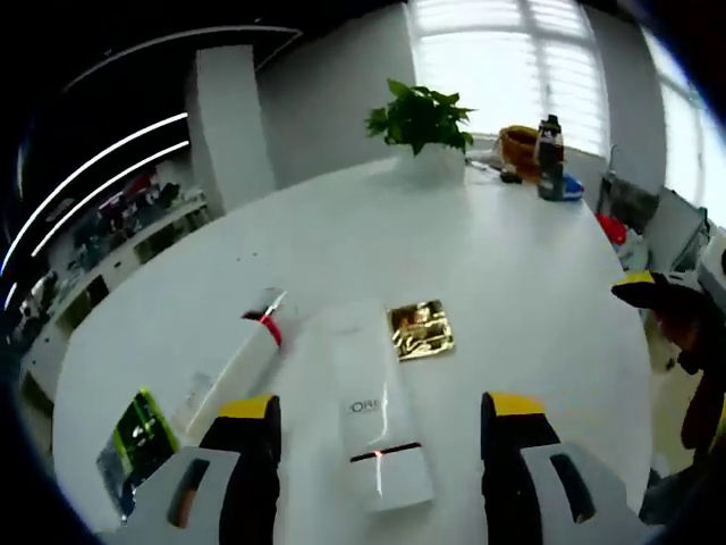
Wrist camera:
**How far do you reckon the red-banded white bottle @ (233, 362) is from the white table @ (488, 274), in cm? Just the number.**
28.3

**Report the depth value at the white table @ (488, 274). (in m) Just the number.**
0.270

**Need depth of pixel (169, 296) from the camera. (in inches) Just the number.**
12.9

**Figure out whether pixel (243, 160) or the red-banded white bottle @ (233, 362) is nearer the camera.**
red-banded white bottle @ (233, 362)

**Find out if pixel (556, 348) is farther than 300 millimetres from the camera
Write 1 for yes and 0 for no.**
0

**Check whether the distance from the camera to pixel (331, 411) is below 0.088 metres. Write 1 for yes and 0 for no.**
0

